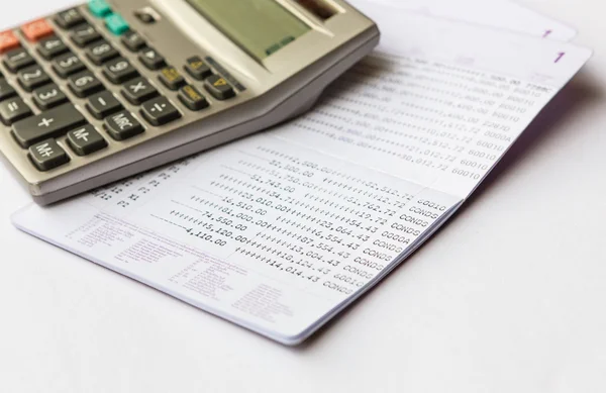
**Question:** Kindly provide the distance between the white paper at (x=321, y=182) and the dark grey rubber key at (x=47, y=124). Report lengths in centimeters.
**Answer:** about 9.0 centimetres

**Question:** Please tell me the depth of the dark grey rubber key at (x=47, y=124) as seen from the camera. Report lengths in centimeters.
**Answer:** about 40.5 centimetres

